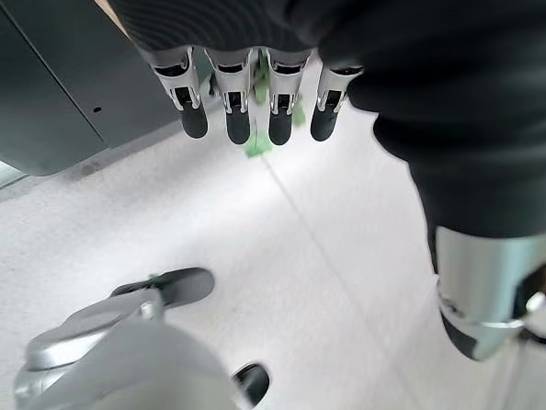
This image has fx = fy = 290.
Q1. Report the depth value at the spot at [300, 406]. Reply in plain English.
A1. The spot at [300, 406] has a depth from the camera of 57.6cm.

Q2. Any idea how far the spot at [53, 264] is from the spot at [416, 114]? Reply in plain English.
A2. The direct distance between the spot at [53, 264] and the spot at [416, 114] works out to 65.8cm.

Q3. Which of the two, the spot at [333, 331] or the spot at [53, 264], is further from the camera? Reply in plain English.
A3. Of the spot at [333, 331] and the spot at [53, 264], the one with the larger depth is the spot at [333, 331].

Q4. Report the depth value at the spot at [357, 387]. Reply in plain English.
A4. The z-distance from the camera to the spot at [357, 387] is 61.4cm.

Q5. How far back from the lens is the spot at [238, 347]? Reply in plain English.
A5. From the viewpoint of this photo, the spot at [238, 347] is 57.5cm away.

